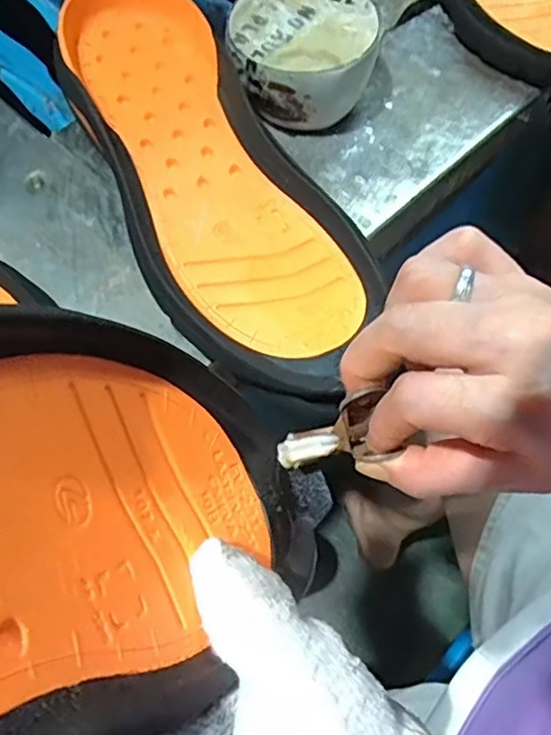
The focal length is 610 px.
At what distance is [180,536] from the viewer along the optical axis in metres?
0.200

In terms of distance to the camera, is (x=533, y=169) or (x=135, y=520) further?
(x=533, y=169)

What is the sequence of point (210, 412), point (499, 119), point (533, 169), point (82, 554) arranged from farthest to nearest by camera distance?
point (533, 169)
point (499, 119)
point (210, 412)
point (82, 554)

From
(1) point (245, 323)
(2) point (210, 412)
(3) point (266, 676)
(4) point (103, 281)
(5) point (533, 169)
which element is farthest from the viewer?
(5) point (533, 169)

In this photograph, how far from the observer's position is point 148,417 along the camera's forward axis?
20.6 centimetres

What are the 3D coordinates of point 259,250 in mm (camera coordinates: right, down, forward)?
(-9, -69, 365)

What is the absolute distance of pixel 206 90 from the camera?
404 mm

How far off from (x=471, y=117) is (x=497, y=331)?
1.109 feet

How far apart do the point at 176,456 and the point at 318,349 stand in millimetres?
144

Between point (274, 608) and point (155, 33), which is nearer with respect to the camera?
point (274, 608)

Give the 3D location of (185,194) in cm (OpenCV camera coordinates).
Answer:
(-5.4, -10.3, 37.5)

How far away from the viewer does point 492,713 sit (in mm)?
331

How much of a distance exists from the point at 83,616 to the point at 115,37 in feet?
1.297

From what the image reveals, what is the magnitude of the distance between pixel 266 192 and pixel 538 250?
0.904 metres

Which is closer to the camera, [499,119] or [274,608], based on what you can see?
[274,608]

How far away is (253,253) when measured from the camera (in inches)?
14.38

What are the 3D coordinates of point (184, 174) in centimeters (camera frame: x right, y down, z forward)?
(-5.5, -11.7, 38.1)

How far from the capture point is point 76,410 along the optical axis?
0.175m

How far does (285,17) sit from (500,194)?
742 millimetres

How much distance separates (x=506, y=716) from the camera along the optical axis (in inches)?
12.64

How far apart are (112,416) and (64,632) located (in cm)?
6.9

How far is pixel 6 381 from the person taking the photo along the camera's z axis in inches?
5.90

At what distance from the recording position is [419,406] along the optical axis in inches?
7.94
